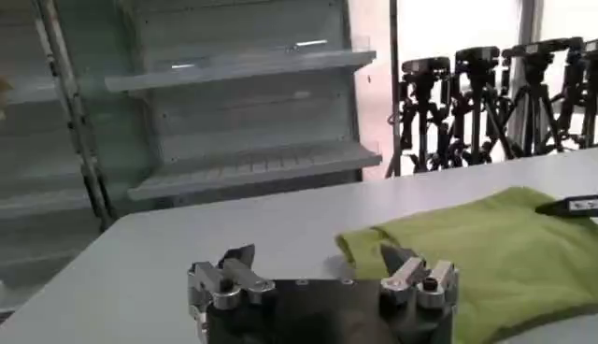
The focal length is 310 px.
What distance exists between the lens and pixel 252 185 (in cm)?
140.2

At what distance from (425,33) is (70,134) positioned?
5.295ft

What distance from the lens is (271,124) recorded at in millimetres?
1399

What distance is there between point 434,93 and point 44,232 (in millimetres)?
1765

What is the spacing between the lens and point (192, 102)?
1.332 m

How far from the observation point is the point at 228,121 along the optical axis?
4.494 feet

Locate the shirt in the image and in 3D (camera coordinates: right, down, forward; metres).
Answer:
(486, 257), at (0.186, 0.082, 0.306)

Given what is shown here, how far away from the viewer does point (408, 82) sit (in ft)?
4.235

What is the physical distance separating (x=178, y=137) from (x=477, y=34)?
5.344ft

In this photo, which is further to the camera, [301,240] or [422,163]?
[422,163]

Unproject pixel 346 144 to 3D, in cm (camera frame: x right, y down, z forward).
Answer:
(20.3, -13.8, 135.5)

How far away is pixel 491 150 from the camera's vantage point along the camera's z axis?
57.60 inches

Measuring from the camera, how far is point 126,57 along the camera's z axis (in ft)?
3.964

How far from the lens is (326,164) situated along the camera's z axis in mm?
1106

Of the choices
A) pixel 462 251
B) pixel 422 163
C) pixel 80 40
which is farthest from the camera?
pixel 422 163

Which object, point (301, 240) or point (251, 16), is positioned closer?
point (301, 240)

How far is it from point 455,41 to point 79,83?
5.586 feet

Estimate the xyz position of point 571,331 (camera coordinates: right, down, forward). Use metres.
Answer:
(0.224, 0.128, 0.253)
